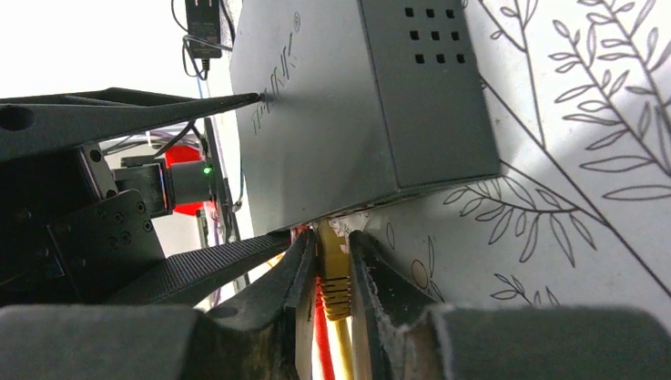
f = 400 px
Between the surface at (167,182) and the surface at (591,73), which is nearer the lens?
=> surface at (591,73)
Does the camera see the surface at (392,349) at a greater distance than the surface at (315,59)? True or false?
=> false
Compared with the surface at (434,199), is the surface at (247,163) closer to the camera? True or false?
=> false
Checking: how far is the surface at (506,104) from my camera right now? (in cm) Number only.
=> 7.8
